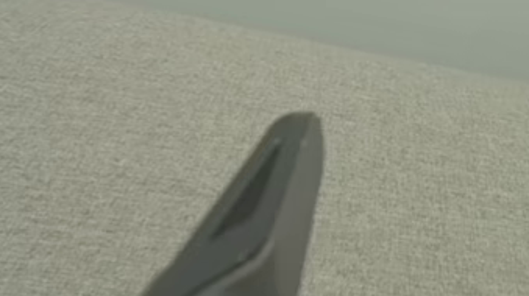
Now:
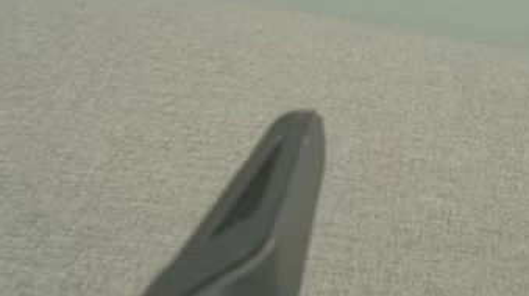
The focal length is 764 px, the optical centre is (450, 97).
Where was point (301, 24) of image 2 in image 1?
[200, 34]
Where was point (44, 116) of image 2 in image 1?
out of view
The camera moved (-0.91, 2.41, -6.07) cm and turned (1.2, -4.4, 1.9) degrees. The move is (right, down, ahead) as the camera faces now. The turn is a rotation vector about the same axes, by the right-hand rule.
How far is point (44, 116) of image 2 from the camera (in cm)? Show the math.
In image 1: out of view, so can't triangulate
Depth by eye ≈ 32.8 cm
